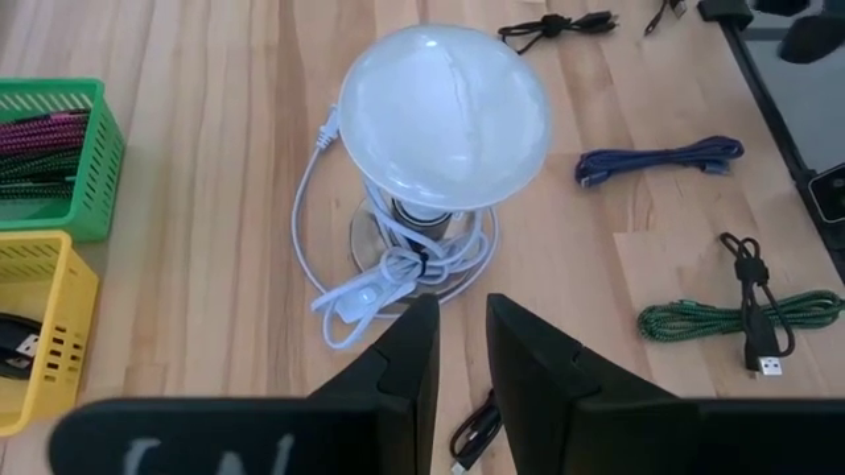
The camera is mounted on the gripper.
Measuring x from the photo's centre, increasing to the right, is the green basket located at (31, 96)'s horizontal error positive or negative?
a: negative
b: positive
=> a: negative
To keep a napkin apart from the yellow basket located at (31, 252), which side of the photo, left or right, should it be placed on?
a: right
b: left
=> a: right
